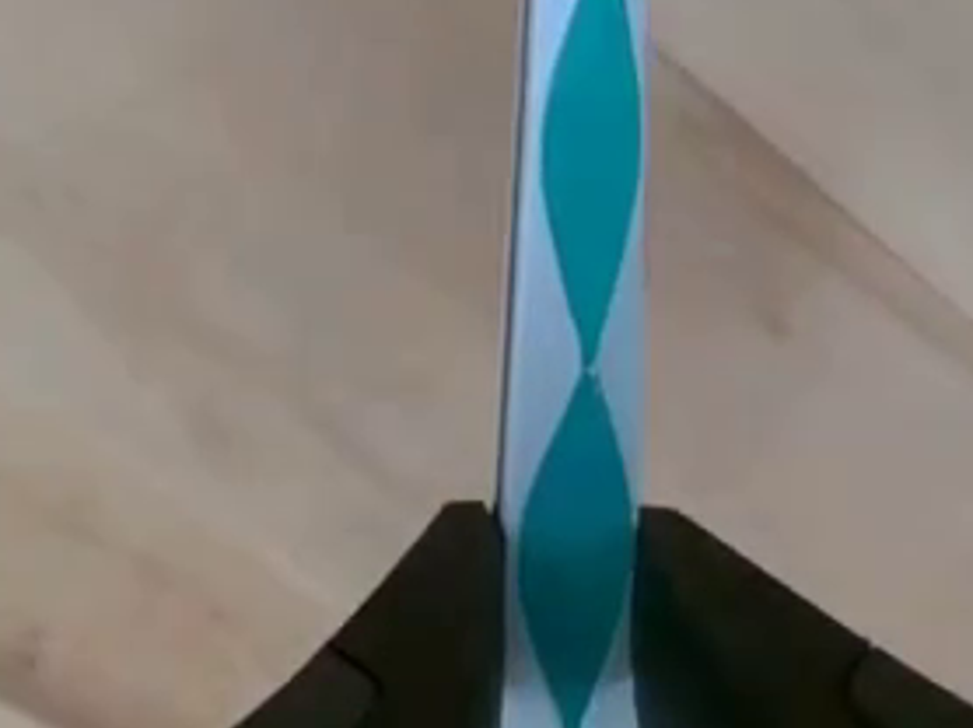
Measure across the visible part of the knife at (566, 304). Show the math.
True span ~ 1.1 cm
Endpoints: (508, 302), (641, 307)
Apparent span = sqrt((641 - 508)**2 + (307 - 302)**2) = 133 px
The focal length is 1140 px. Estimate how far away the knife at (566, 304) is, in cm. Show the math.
Depth = focal length * true span / apparent span = 1140 * 1.1 / 133 = 9.4 cm
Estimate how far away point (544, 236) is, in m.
0.093
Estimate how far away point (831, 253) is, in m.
0.153
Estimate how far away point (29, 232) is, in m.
0.151
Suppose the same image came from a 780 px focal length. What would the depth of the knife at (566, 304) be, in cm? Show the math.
Depth = focal length * true span / apparent span = 780 * 1.1 / 133 = 6.5 cm
